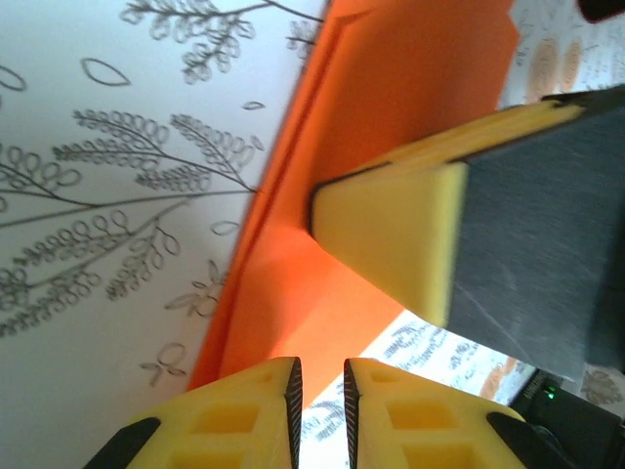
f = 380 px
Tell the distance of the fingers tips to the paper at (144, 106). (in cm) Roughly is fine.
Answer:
7
